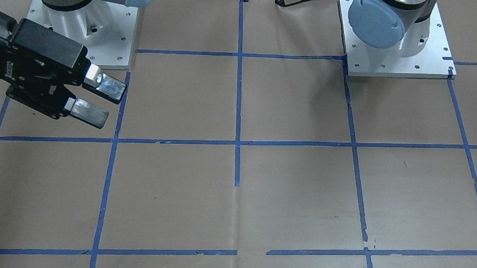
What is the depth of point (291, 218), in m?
0.89
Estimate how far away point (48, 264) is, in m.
0.83
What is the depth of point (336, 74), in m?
1.07
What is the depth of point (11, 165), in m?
0.92
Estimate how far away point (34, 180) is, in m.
0.91
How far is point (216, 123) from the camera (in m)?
0.99
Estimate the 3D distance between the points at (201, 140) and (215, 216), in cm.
17.7
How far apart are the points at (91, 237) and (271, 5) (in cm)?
70.3
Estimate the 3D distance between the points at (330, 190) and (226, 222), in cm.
21.0
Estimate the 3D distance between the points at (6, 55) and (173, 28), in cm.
73.0
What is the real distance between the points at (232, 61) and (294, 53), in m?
0.14
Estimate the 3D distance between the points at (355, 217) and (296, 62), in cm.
40.5
